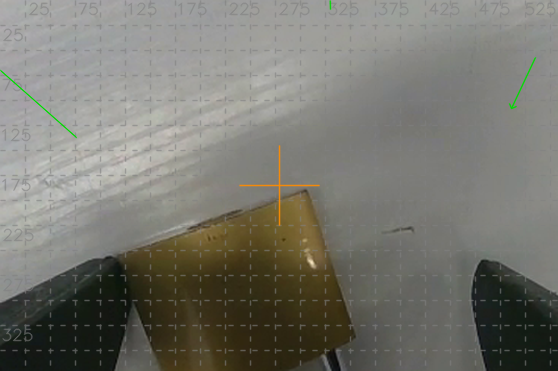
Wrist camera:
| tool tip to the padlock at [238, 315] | 1.9 cm |
